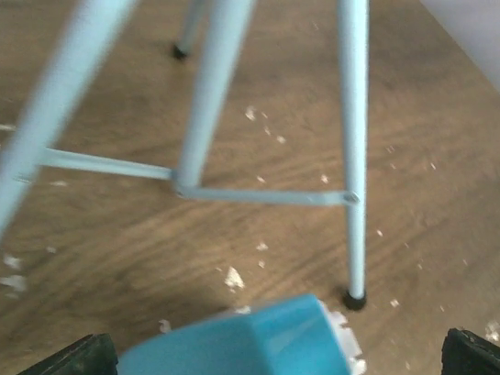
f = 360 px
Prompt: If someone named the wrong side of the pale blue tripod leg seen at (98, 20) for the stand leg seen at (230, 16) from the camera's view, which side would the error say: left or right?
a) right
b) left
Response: b)

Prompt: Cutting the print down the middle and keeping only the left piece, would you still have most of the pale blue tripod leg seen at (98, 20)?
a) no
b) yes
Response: b)

